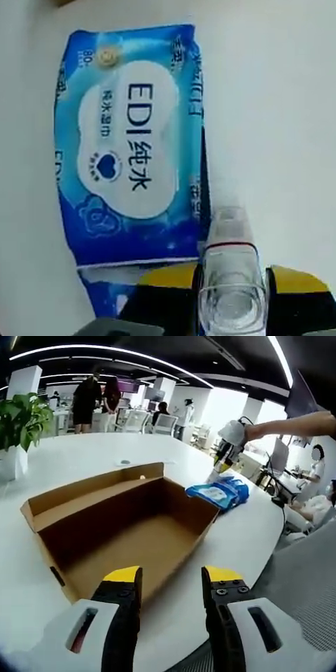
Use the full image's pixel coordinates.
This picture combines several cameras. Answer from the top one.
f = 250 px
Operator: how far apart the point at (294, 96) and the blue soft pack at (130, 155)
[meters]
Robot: 0.147
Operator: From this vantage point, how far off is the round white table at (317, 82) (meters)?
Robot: 0.187
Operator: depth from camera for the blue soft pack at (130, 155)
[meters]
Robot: 0.169
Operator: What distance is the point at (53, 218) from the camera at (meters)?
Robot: 0.219
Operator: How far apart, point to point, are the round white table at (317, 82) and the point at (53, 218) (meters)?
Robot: 0.281
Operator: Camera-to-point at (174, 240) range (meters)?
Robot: 0.168
